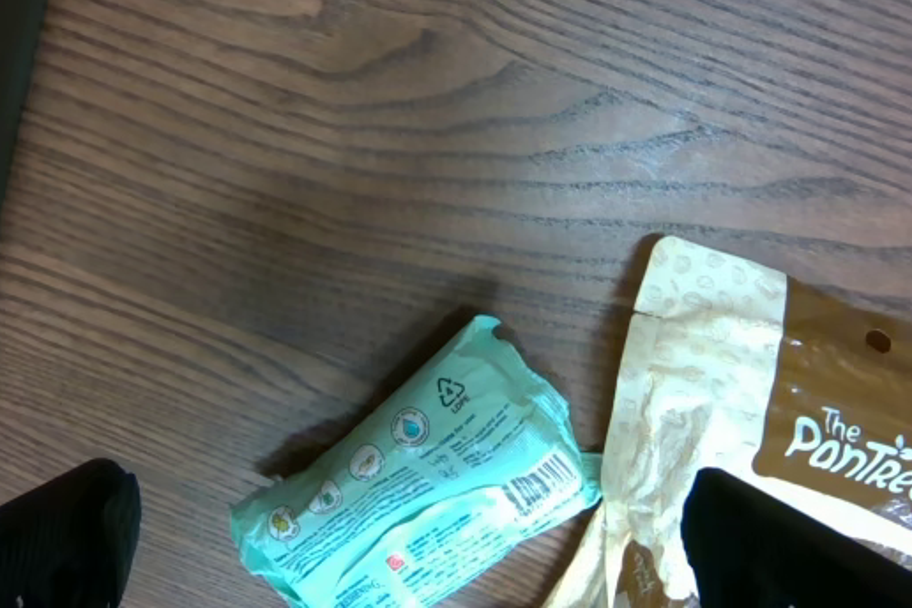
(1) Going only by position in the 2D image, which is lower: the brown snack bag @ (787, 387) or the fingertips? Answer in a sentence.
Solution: In the 2D image, the fingertips appear lower than the brown snack bag @ (787, 387).
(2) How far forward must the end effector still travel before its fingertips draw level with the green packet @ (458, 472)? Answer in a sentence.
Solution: In the gripper's forward direction, the gap from the tips to the green packet @ (458, 472) measures 0.077m.
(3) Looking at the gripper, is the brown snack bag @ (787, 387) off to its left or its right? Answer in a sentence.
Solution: To bring the tool in line with the brown snack bag @ (787, 387), nudge it right.
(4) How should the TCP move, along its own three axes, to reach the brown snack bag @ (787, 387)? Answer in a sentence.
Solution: In the gripper's frame, the offset from the fingertips to the brown snack bag @ (787, 387) is 0.117m to the right, 0.030m down and 0.072m forward.
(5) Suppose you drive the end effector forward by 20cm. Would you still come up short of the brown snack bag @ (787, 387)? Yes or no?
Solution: No
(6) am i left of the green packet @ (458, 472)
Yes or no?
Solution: Yes
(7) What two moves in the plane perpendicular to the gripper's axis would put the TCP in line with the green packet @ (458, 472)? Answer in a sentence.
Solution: To center the green packet @ (458, 472) on the tool axis, the gripper moves 0.019m to the right and 0.069m down.
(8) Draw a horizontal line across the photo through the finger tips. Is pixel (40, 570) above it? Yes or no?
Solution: No.
